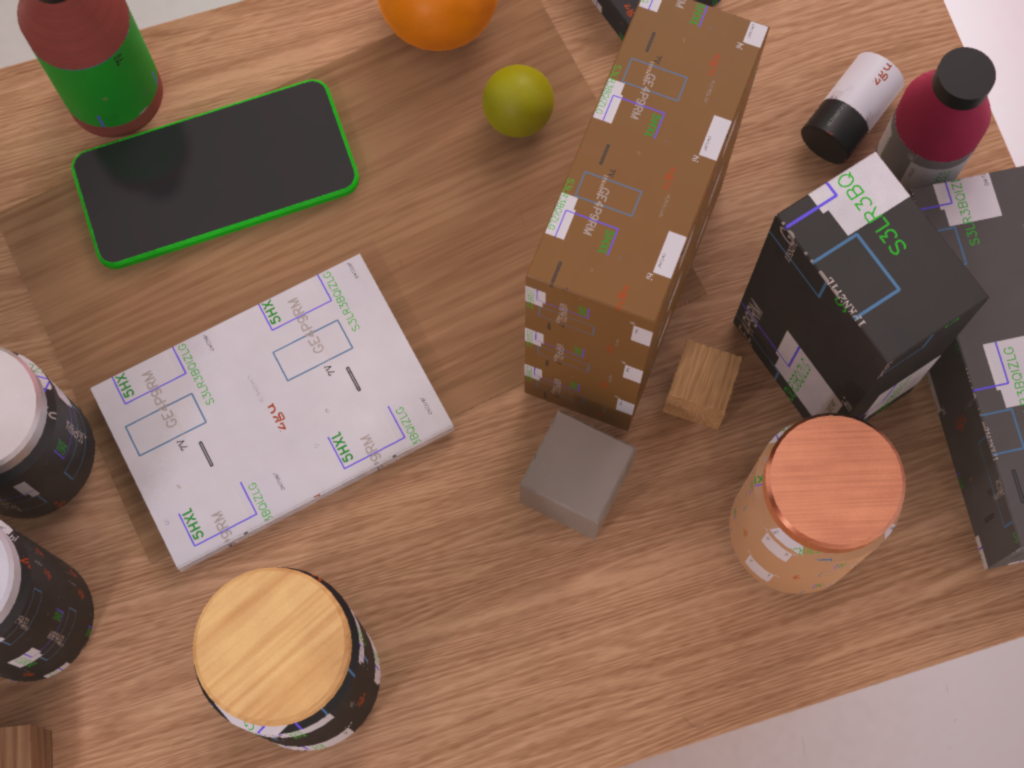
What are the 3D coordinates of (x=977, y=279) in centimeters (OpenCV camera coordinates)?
(25.4, -5.7, 89.0)

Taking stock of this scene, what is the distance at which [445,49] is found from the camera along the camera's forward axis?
981 millimetres

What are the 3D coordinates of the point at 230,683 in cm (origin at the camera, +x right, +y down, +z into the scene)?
(-13.0, 13.8, 75.5)

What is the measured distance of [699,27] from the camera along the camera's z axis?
78.9 cm

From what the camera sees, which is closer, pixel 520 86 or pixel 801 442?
pixel 801 442

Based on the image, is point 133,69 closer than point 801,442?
No

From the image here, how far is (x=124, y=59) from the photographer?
92.2 cm

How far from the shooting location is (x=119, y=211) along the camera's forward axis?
0.968 meters

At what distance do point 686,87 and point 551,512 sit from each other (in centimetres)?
25.6

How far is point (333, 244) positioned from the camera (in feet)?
3.184

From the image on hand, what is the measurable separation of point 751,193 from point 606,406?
17.3 cm

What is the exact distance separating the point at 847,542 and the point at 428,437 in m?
0.255

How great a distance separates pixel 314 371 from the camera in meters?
0.938

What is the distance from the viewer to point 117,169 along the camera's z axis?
976 millimetres

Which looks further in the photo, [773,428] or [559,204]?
[773,428]

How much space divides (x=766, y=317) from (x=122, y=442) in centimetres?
36.9

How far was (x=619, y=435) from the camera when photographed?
0.938 meters
